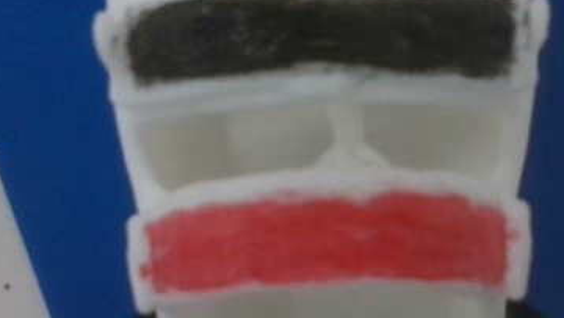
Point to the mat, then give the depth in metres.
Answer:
(16,79), 0.115 metres

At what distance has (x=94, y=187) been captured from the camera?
124 mm

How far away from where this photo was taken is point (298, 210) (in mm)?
77

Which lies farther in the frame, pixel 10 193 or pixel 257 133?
pixel 10 193

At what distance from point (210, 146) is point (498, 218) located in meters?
0.036

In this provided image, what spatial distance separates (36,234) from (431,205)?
7.6 cm

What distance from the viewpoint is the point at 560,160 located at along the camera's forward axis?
0.125 metres

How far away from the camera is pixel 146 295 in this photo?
3.27 inches

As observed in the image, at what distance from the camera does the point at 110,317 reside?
133 millimetres

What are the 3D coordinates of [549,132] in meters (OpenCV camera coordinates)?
(0.047, -0.005, 0.123)

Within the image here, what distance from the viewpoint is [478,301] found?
3.31 inches

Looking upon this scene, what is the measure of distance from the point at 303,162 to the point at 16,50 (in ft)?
0.185

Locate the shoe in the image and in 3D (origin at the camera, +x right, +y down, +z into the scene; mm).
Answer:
(323, 127), at (5, -4, 81)

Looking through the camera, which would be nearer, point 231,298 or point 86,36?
point 231,298

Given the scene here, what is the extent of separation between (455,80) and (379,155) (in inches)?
0.48

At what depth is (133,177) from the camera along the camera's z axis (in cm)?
9.1

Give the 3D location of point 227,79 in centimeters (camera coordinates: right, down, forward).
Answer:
(-0.6, -0.9, 8.1)

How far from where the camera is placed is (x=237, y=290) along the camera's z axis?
79mm
